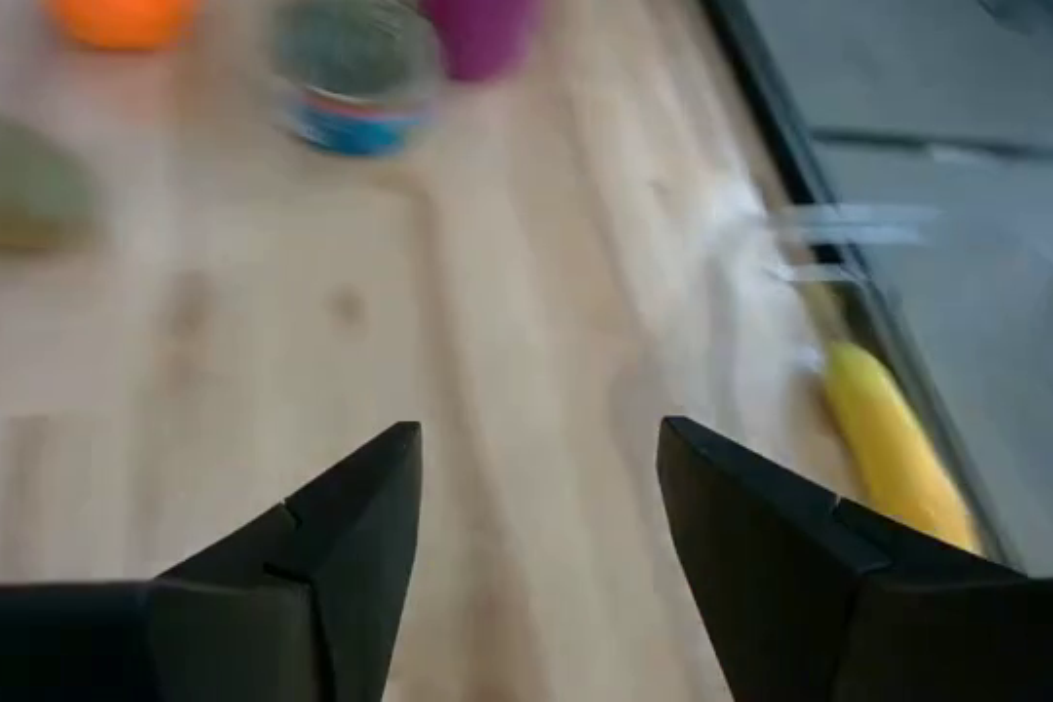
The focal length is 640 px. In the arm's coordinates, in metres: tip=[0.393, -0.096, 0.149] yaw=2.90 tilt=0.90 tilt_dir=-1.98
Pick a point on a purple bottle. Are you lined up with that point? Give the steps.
Purple bottle: at (486, 30)
Going straight down, the gripper lands at: (437, 592)
Gap right in the picture ≈ 0.006 m
Gap up in the picture ≈ 0.280 m
Picture right, in the arm's axes = (cos(yaw), sin(yaw)) = (cos(2.90), sin(2.90)) = (-0.971, 0.239)
Picture up, in the arm's axes = (-sin(yaw), cos(yaw)) = (-0.239, -0.971)
Move = gap right · picture right + gap up · picture up = 0.006 · (-0.971, 0.239) + 0.280 · (-0.239, -0.971) = (-0.073, -0.270) m
Target = tip + move = (0.393, -0.096) + (-0.073, -0.270) = (0.320, -0.366) m
Distance to move = √((-0.073)² + (-0.270)²) = 0.280 m
Lined up (within 0.02 m)? 0.280 ≥ 0.02, so no
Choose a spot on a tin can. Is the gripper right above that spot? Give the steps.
Tin can: at (355, 45)
Going straight down, the gripper lands at: (437, 592)
Gap right in the picture ≈ -0.059 m
Gap up in the picture ≈ 0.241 m
Picture right, in the arm's axes = (cos(yaw), sin(yaw)) = (cos(2.90), sin(2.90)) = (-0.971, 0.239)
Picture up, in the arm's axes = (-sin(yaw), cos(yaw)) = (-0.239, -0.971)
Move = gap right · picture right + gap up · picture up = -0.059 · (-0.971, 0.239) + 0.241 · (-0.239, -0.971) = (0.000, -0.248) m
Target = tip + move = (0.393, -0.096) + (0.000, -0.248) = (0.393, -0.344) m
Distance to move = √(0.000² + (-0.248)²) = 0.248 m
Lined up (within 0.02 m)? 0.248 ≥ 0.02, so no
